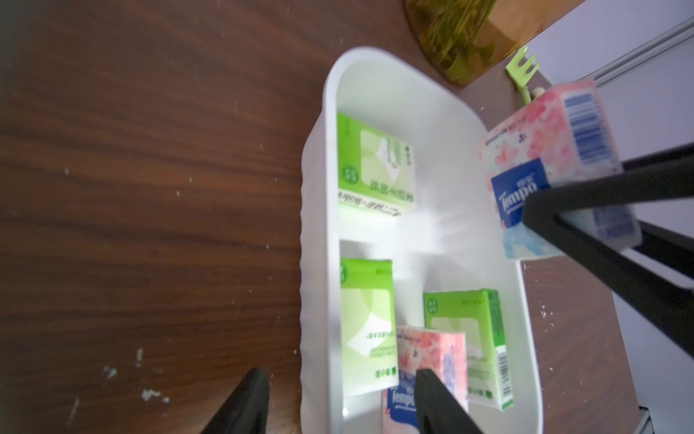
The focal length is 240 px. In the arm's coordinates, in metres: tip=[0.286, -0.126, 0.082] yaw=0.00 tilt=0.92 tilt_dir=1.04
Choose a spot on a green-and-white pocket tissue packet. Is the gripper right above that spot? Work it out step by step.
Green-and-white pocket tissue packet: at (369, 342)
Spot straight below the gripper: (342, 371)
Gap right in the picture ≈ 0.038 m
Gap up in the picture ≈ 0.006 m
Picture right, in the arm's axes = (cos(yaw), sin(yaw)) = (cos(0.00), sin(0.00)) = (1.000, 0.000)
Picture up, in the arm's axes = (-sin(yaw), cos(yaw)) = (0.000, 1.000)
Move = gap right * picture right + gap up * picture up = 0.038 * (1.000, 0.000) + 0.006 * (0.000, 1.000) = (0.038, 0.006) m
Target = tip + move = (0.286, -0.126) + (0.038, 0.006) = (0.324, -0.120) m
Distance to move = sqrt(0.038^2 + 0.006^2) = 0.038 m
Lined up (within 0.02 m)? 0.038 >= 0.02, so no
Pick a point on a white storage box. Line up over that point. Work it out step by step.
White storage box: at (442, 243)
Spot straight below the gripper: (342, 371)
Gap right in the picture ≈ 0.139 m
Gap up in the picture ≈ 0.080 m
Picture right, in the arm's axes = (cos(yaw), sin(yaw)) = (cos(0.00), sin(0.00)) = (1.000, 0.000)
Picture up, in the arm's axes = (-sin(yaw), cos(yaw)) = (0.000, 1.000)
Move = gap right * picture right + gap up * picture up = 0.139 * (1.000, 0.000) + 0.080 * (0.000, 1.000) = (0.139, 0.080) m
Target = tip + move = (0.286, -0.126) + (0.139, 0.080) = (0.425, -0.046) m
Distance to move = sqrt(0.139^2 + 0.080^2) = 0.160 m
Already lined up (within 0.02 m)? 0.160 >= 0.02, so no
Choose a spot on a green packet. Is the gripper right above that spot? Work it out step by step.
Green packet: at (459, 311)
Spot straight below the gripper: (342, 371)
Gap right in the picture ≈ 0.117 m
Gap up in the picture ≈ 0.022 m
Picture right, in the arm's axes = (cos(yaw), sin(yaw)) = (cos(0.00), sin(0.00)) = (1.000, 0.000)
Picture up, in the arm's axes = (-sin(yaw), cos(yaw)) = (0.000, 1.000)
Move = gap right * picture right + gap up * picture up = 0.117 * (1.000, 0.000) + 0.022 * (0.000, 1.000) = (0.117, 0.022) m
Target = tip + move = (0.286, -0.126) + (0.117, 0.022) = (0.403, -0.104) m
Distance to move = sqrt(0.117^2 + 0.022^2) = 0.119 m
Lined up (within 0.02 m)? 0.119 >= 0.02, so no
